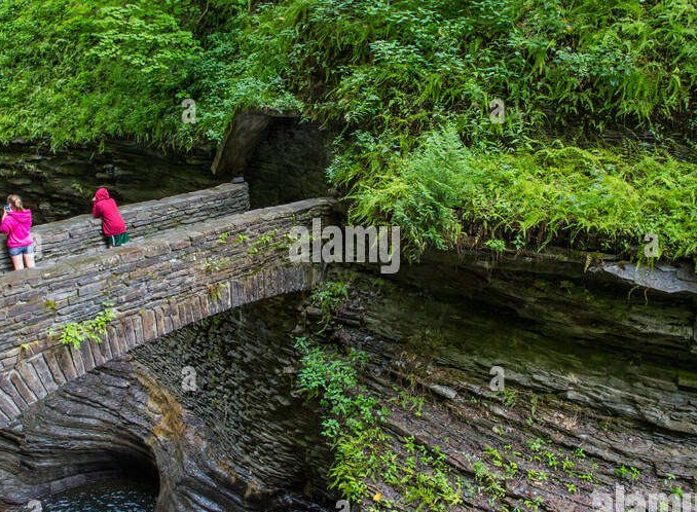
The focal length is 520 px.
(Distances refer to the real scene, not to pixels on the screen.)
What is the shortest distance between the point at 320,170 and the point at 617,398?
5655 millimetres

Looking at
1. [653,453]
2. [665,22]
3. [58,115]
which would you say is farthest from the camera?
[58,115]

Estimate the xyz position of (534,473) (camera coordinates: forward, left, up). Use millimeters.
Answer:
(5993, -2196, -2600)

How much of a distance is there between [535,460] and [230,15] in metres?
9.94

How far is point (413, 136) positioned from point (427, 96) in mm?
571

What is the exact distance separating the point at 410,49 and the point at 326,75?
155 centimetres

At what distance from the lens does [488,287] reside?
6.63m

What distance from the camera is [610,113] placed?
691cm

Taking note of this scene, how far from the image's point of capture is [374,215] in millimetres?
7226

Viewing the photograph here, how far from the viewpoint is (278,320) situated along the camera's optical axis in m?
8.93

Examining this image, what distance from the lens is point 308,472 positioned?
9.11m

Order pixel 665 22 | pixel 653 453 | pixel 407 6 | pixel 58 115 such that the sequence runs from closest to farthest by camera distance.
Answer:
pixel 653 453
pixel 665 22
pixel 407 6
pixel 58 115

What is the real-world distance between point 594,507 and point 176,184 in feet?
31.6

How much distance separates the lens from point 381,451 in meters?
6.72

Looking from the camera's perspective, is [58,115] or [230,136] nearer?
[230,136]

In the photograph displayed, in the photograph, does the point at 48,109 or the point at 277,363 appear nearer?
the point at 277,363

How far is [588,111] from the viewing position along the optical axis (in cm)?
702

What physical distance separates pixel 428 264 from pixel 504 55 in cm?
310

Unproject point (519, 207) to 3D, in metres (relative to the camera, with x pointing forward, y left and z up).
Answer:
(6.16, -2.00, 0.54)

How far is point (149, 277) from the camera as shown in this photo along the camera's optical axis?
641 centimetres

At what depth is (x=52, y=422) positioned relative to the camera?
10.9m

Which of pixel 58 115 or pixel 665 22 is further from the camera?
pixel 58 115

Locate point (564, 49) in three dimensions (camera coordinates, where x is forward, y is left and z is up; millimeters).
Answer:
(7207, -2887, 2706)
